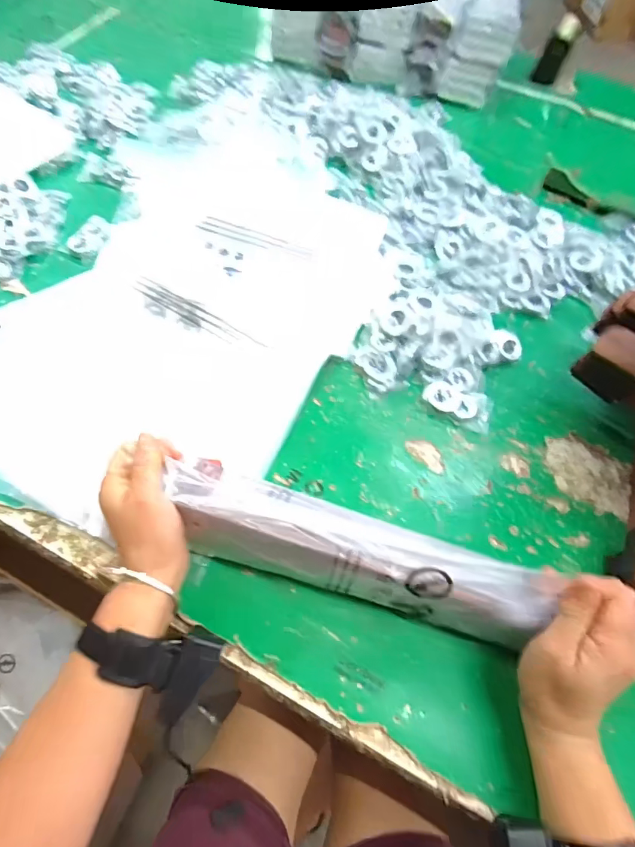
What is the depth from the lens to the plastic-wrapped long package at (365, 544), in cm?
37.1
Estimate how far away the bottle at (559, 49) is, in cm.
79.1
